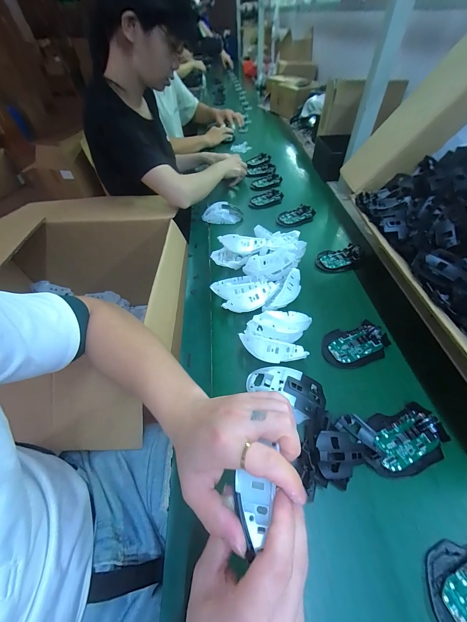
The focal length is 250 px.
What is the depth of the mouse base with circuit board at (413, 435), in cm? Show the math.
Edges: (366, 452), (443, 452)
Real span ~ 10.2 cm
Span in the image = 443 - 366 = 77 px
Depth = focal length * real span / span in the image = 250 * 10.2 / 77 = 33.1 cm
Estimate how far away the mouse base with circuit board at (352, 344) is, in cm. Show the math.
Edges: (322, 356), (387, 335)
Real span ~ 11.7 cm
Span in the image = sqrt((387 - 322)**2 + (356 - 335)**2) = 68 px
Depth = focal length * real span / span in the image = 250 * 11.7 / 68 = 43.0 cm
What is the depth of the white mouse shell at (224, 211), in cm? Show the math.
Edges: (202, 215), (242, 215)
Real span ~ 11.6 cm
Span in the image = 242 - 202 = 40 px
Depth = focal length * real span / span in the image = 250 * 11.6 / 40 = 72.5 cm
